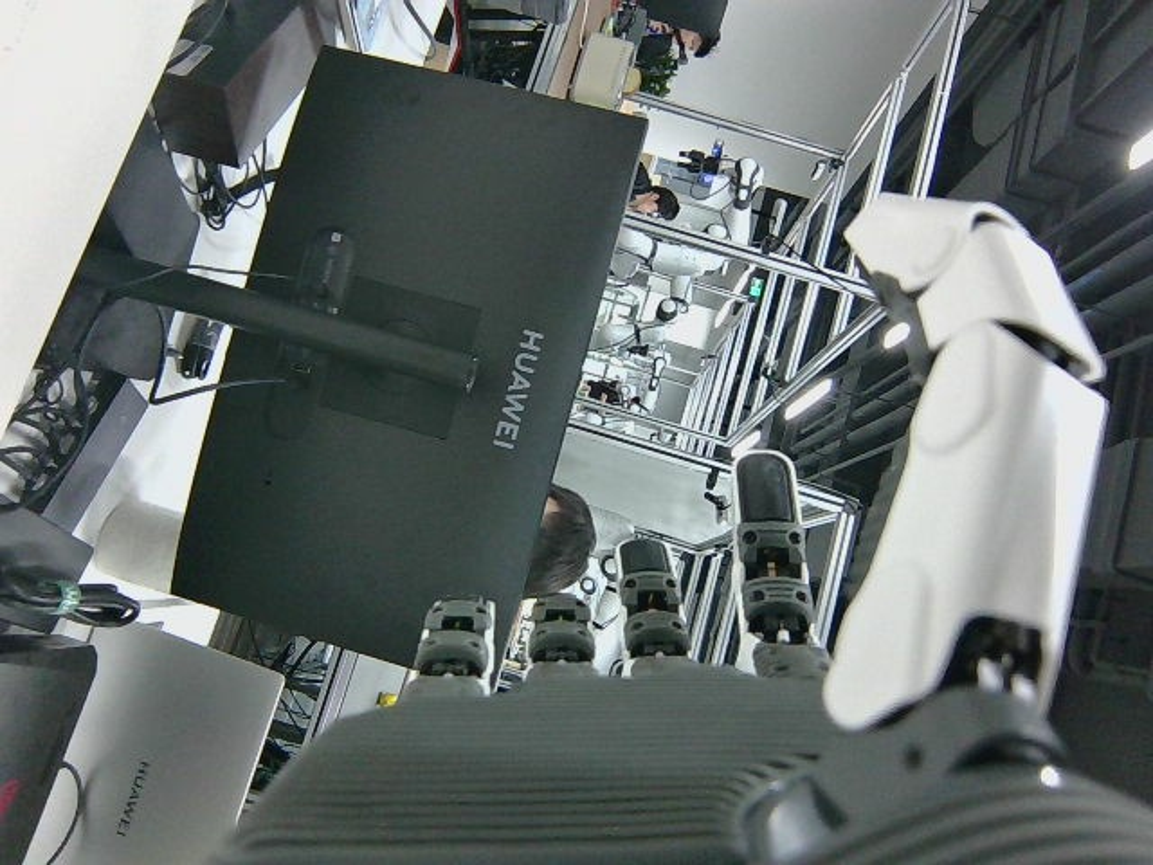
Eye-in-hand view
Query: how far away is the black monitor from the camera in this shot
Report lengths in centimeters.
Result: 75.4 centimeters
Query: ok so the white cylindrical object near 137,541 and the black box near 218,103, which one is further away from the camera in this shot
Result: the white cylindrical object
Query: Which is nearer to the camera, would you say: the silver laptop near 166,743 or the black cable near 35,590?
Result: the black cable
